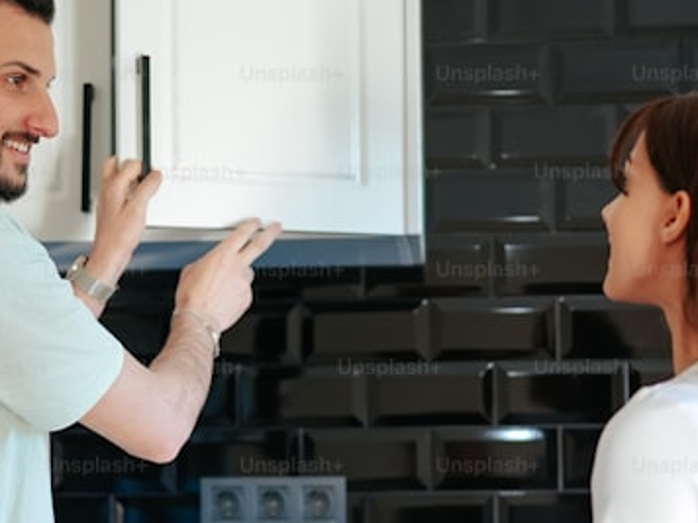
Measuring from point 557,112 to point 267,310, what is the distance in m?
0.60

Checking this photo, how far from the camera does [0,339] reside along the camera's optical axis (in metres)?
1.62

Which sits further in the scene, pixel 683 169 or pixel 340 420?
pixel 340 420

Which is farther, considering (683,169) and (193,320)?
(193,320)

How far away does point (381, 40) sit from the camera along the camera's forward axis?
2.37 meters

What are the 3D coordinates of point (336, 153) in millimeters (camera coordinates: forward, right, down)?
(2347, -20, -159)

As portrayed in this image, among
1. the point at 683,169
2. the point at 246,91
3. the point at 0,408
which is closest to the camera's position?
the point at 683,169

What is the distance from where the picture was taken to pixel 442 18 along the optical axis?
274 centimetres

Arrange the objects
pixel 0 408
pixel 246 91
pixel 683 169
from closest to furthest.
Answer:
1. pixel 683 169
2. pixel 0 408
3. pixel 246 91

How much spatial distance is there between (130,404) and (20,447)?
0.14 meters

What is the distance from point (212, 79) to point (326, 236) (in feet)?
0.94

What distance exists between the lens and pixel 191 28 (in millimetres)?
2322

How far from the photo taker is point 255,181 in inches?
90.8

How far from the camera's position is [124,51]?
2.30 m

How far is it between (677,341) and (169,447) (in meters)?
0.62

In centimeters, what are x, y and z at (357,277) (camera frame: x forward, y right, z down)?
(267, 1, 3)

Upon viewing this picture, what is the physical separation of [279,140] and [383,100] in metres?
0.17

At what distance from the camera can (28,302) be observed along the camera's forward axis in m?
1.62

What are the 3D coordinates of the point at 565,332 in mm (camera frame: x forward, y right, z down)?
(2660, 367, 121)

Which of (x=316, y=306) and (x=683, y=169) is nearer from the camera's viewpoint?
(x=683, y=169)

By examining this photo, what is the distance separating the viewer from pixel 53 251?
2390 millimetres

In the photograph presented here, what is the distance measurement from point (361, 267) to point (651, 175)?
4.22 feet

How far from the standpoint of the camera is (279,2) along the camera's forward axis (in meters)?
2.35
